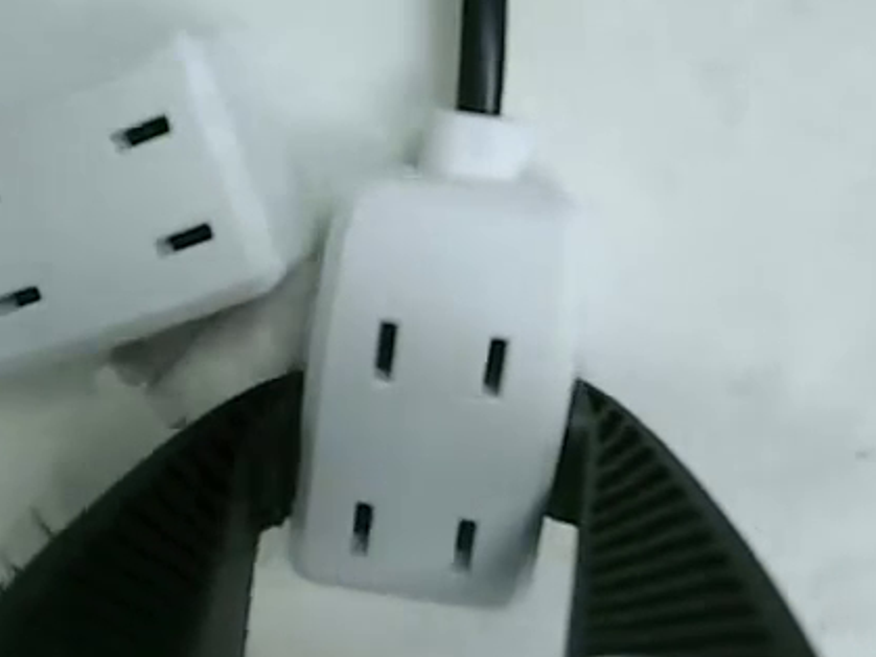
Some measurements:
> How much is the width of the white outlet block, in m? A rough figure will do. Answer in a sentence.
Measured across, the white outlet block comes to 0.03 meters.
> how far away is the white outlet block from the camera in this shot
Give it in m. A rough figure will do. Answer in a sentence.
The distance between the lens and the white outlet block is 0.11 meters.
> Okay, and how long is the white outlet block, in m? A rough figure will do. Answer in a sentence.
The estimate for the length of the white outlet block is 0.06 meters.
